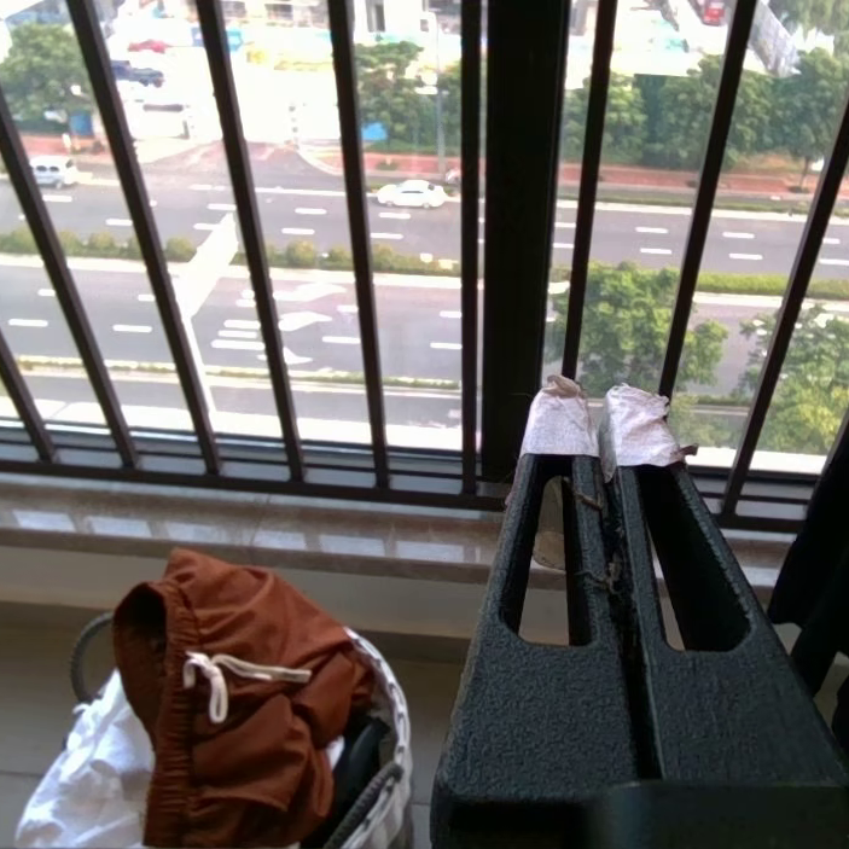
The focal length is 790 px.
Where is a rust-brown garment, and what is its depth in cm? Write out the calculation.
Position in the image: (243, 774)
Edge pixels: (128, 698), (370, 698)
Span in the image = 370 − 128 = 242 px
Real span ≈ 24.7 cm
Distance from the camera = focal length × real span / span in the image = 790 × 24.7 / 242 = 80.6 cm
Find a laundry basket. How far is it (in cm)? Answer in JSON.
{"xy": [377, 825], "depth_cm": 80.9}
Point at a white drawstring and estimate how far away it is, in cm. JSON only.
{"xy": [254, 672], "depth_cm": 80.9}
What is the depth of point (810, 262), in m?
0.889
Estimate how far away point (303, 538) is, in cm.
116.6
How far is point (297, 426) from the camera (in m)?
1.125
